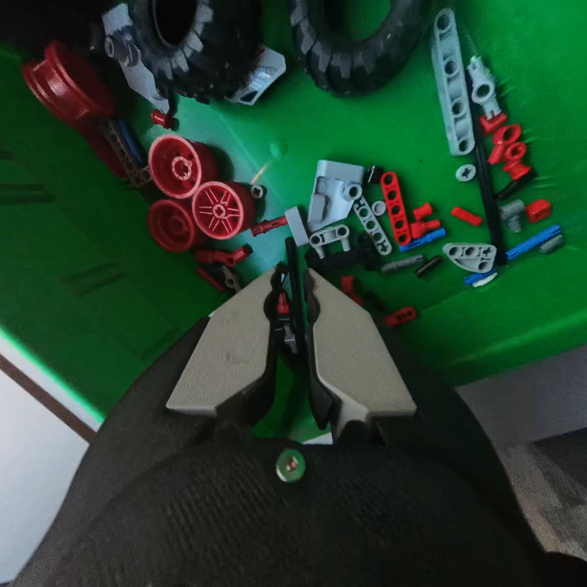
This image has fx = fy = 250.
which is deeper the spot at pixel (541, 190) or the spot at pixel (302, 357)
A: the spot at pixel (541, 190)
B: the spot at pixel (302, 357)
B
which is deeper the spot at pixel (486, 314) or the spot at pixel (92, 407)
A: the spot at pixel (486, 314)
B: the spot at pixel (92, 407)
A
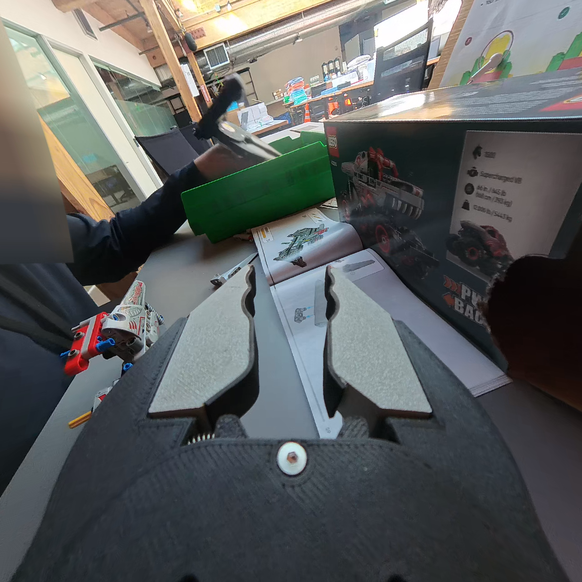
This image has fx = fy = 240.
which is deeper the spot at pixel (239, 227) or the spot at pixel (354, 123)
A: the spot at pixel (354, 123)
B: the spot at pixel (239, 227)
B
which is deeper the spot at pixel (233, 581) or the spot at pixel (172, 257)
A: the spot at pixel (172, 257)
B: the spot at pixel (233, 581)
A
